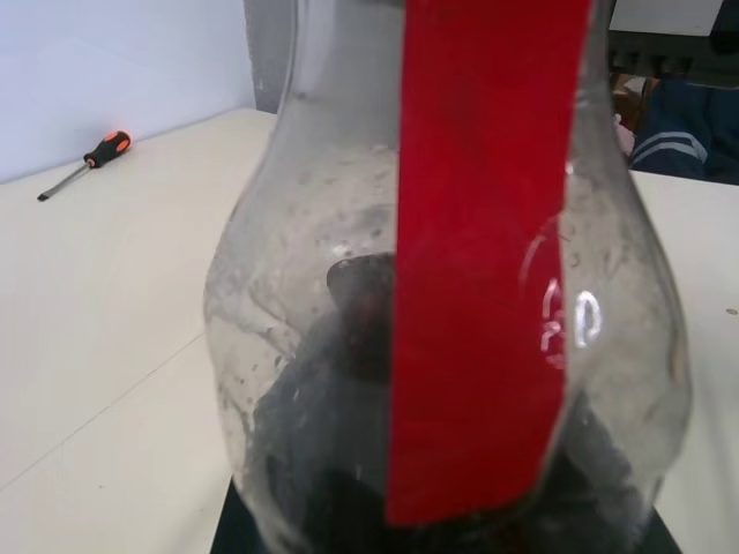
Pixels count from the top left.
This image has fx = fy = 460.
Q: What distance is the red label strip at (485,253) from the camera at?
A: Around 7.0 cm
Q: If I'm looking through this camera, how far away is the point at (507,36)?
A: Around 6.6 cm
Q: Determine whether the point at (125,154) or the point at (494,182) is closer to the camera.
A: The point at (494,182)
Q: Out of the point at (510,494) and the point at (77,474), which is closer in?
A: The point at (510,494)
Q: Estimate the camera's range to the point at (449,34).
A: Around 6.7 cm
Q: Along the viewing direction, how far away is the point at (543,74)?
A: Around 6.8 cm
